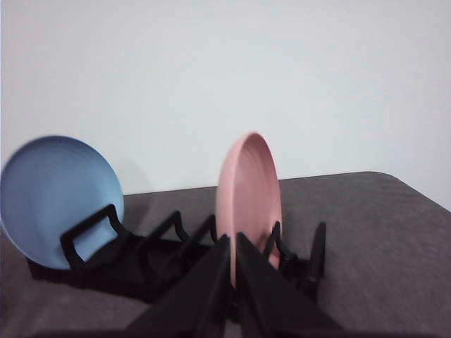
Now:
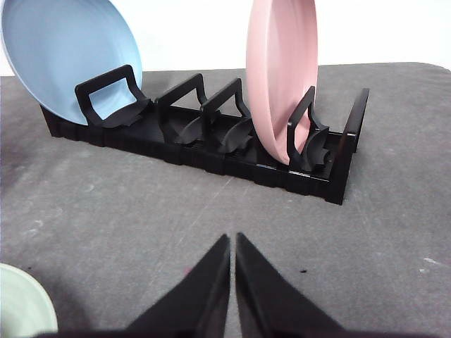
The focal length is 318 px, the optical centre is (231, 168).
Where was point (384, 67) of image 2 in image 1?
[341, 178]
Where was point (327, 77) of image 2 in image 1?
[292, 191]
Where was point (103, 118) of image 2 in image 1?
[85, 260]
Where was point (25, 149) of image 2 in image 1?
[6, 297]
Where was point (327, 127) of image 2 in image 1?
[295, 255]
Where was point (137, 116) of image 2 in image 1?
[118, 251]
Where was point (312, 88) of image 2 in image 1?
[277, 223]
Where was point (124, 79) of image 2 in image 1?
[106, 216]
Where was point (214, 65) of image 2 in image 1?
[190, 184]
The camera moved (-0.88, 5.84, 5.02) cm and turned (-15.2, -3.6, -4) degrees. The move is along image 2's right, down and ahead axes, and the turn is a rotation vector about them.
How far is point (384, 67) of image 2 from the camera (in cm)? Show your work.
In image 1: (341, 178)
Lens distortion: small
Corrected for the turn = (341, 178) rotated by (15.2, 3.6, 4) degrees = (369, 100)
Parallax in y = 100 - 67 = 33 px
Pixels from centre = 100 - 168 = -68 px
Depth = (focal length * move down - pixels from centre * move ahead) / parallax = (318 * 5.84 - (-68) * 5.02) / 33 = (1857.12 - (-341.36)) / 33 = 2198.48 / 33 = 66.6 cm
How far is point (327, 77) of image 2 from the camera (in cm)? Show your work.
In image 1: (292, 191)
Lens distortion: small
Corrected for the turn = (292, 191) rotated by (15.2, 3.6, 4) degrees = (315, 111)
Parallax in y = 111 - 77 = 34 px
Pixels from centre = 111 - 168 = -57 px
Depth = (focal length * move down - pixels from centre * move ahead) / parallax = (318 * 5.84 - (-57) * 5.02) / 34 = (1857.12 - (-286.14)) / 34 = 2143.26 / 34 = 63.0 cm
